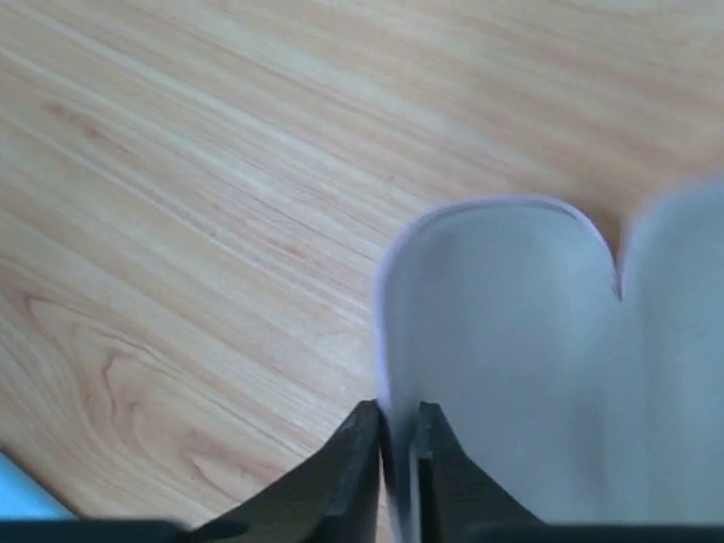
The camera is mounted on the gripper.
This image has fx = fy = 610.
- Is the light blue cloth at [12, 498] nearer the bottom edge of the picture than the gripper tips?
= Yes.
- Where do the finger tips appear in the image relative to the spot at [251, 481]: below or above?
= Above.
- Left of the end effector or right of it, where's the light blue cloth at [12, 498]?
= left
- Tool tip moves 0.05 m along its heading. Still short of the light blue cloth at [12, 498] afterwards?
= No.
